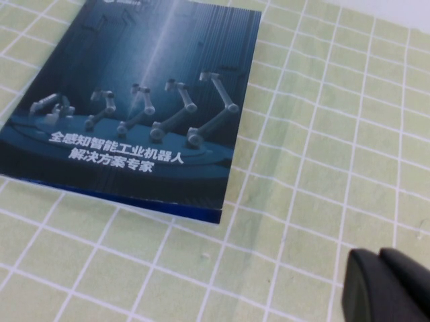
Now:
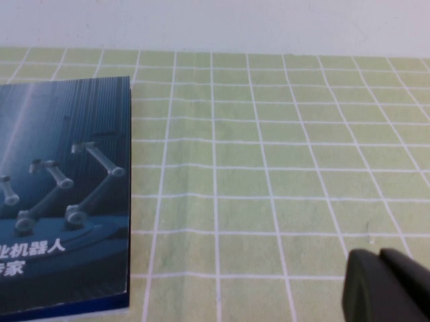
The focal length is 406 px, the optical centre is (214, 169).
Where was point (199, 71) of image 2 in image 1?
[324, 25]
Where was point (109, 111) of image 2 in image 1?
[235, 48]
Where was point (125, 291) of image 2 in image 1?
[219, 211]
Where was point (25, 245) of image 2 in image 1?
[156, 150]
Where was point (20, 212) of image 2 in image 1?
[154, 122]
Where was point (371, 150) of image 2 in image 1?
out of view
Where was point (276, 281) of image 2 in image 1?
[330, 242]
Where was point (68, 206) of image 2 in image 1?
[190, 128]
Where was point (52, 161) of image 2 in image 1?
[183, 84]
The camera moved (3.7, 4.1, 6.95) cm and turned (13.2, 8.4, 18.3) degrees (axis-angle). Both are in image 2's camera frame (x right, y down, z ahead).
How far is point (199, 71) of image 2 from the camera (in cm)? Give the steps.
Same point in image 1: (324, 25)
Lens distortion: small
Corrected for the turn = (324, 25) rotated by (-13.2, -8.4, -18.3) degrees = (226, 109)
Disparity in y = 109 - 71 = 38 px
Pixels from centre = 109 - 169 = -60 px
Depth = (focal length · move down - pixels from centre · move ahead) / disparity = (406 · 4.1 - (-60) · 6.95) / 38 = (1664.6 - (-417)) / 38 = 2081.6 / 38 = 54.8 cm
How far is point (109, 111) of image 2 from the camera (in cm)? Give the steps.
Same point in image 1: (235, 48)
Lens distortion: small
Corrected for the turn = (235, 48) rotated by (-13.2, -8.4, -18.3) degrees = (153, 152)
Disparity in x = 153 - 109 = 44 px
Pixels from centre = 153 - 214 = -61 px
Depth = (focal length · move right - pixels from centre · move ahead) / disparity = (406 · 3.7 - (-61) · 6.95) / 44 = (1502.2 - (-423.95)) / 44 = 1926.15 / 44 = 43.8 cm
